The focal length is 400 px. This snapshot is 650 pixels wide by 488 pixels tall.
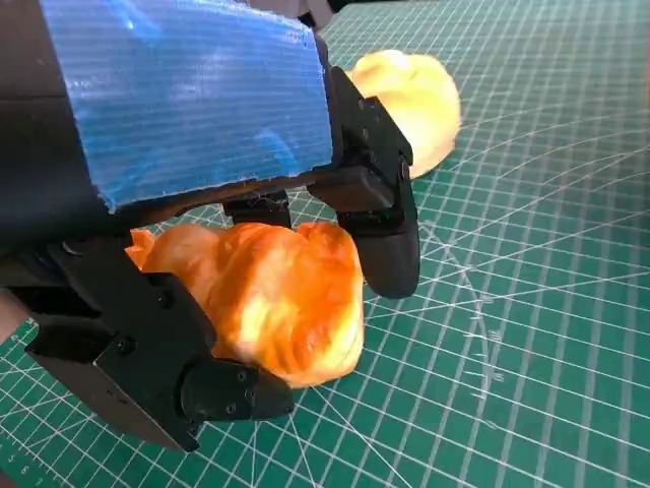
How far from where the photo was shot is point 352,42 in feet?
1.10

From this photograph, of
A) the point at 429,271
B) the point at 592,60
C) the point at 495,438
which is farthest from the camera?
the point at 592,60

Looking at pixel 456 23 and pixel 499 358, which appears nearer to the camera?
pixel 499 358

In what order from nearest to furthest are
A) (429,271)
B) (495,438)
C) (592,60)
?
(495,438) < (429,271) < (592,60)

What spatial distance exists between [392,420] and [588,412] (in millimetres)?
59

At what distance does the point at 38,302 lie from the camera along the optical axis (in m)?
0.07

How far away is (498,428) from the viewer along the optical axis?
12.3 centimetres

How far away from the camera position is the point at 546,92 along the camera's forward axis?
9.16 inches

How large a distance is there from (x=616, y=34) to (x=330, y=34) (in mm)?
218

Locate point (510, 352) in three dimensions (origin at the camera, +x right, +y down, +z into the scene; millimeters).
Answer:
(65, 37, 138)

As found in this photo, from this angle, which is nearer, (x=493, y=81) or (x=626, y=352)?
(x=626, y=352)

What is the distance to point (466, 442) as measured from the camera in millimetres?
122

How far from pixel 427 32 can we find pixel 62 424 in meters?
0.35

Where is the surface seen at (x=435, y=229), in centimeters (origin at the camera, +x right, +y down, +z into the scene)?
(5.1, -0.8, 18.1)

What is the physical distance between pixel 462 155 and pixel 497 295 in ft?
0.29

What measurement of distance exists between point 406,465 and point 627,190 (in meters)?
0.15

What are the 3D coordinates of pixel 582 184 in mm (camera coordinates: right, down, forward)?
(118, -28, 180)

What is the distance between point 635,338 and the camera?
0.13 meters

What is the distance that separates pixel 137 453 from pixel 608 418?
15.7 centimetres

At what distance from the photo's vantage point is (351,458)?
0.415 feet

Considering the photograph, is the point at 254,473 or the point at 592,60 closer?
the point at 254,473

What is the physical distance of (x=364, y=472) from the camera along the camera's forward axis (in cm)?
12.3

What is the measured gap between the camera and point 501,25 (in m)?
0.30
